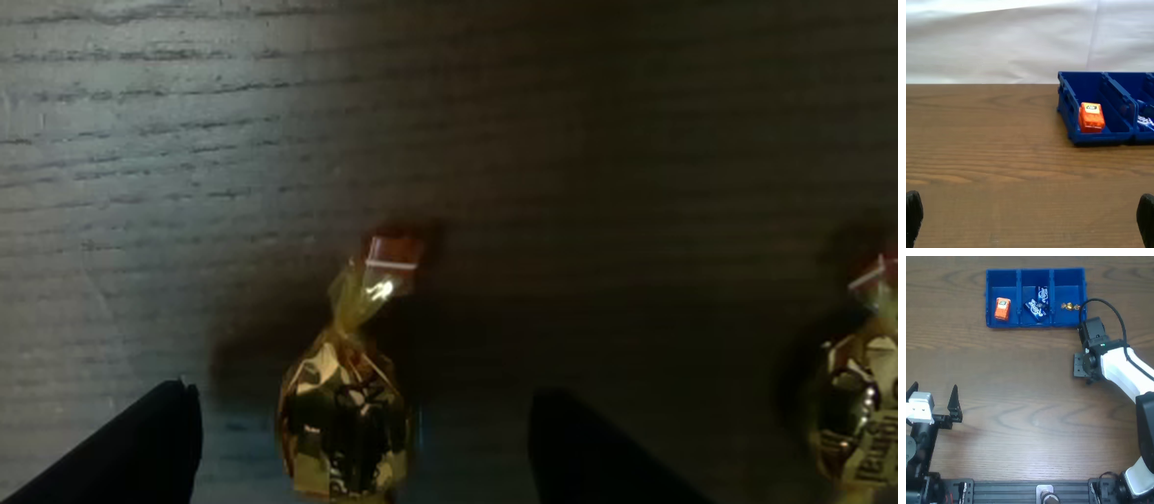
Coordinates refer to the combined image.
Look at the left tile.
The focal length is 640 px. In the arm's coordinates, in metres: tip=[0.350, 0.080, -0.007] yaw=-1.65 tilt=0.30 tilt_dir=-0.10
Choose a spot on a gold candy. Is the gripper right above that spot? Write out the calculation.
Gold candy: pixel (341, 408)
Going straight down, the gripper lands at: (374, 374)
Offset right in the picture ~ -0.004 m
Offset up in the picture ~ 0.005 m, ignoring height (the point only appears below the landing spot because of the viewpoint)
Picture right, in the arm's axes = (cos(yaw), sin(yaw)) = (cos(-1.65), sin(-1.65)) = (-0.079, -0.997)
Picture up, in the arm's axes = (-sin(yaw), cos(yaw)) = (0.997, -0.079)
Move = offset right * picture right + offset up * picture up = -0.004 * (-0.079, -0.997) + 0.005 * (0.997, -0.079) = (0.005, 0.004) m
Target = tip + move = (0.350, 0.080) + (0.005, 0.004) = (0.355, 0.084) m
Length of the move = sqrt(0.005**2 + 0.004**2) = 0.006 m
Lined up (within 0.02 m)? 0.006 < 0.02, so yes
